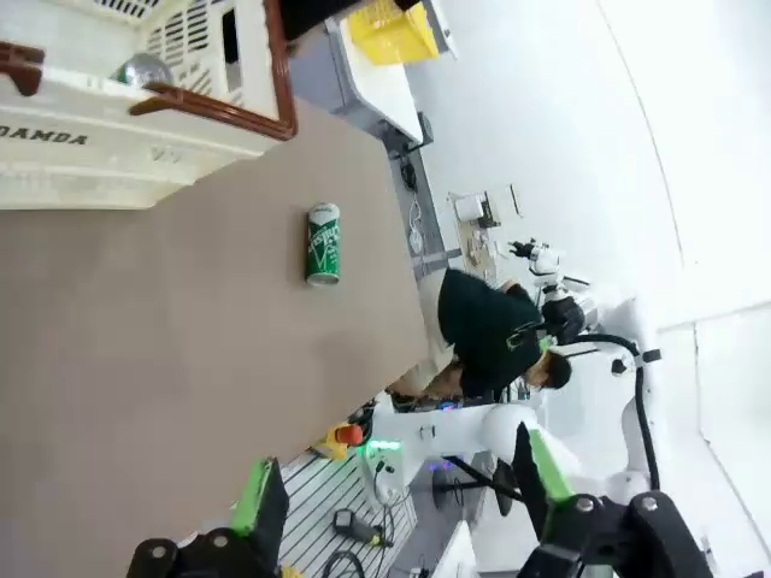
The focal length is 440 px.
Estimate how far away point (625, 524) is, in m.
0.082
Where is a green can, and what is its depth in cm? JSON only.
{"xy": [322, 265], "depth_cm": 66.0}
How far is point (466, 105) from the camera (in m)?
3.946
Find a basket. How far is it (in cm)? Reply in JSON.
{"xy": [389, 35], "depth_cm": 109.1}
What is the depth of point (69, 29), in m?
0.315
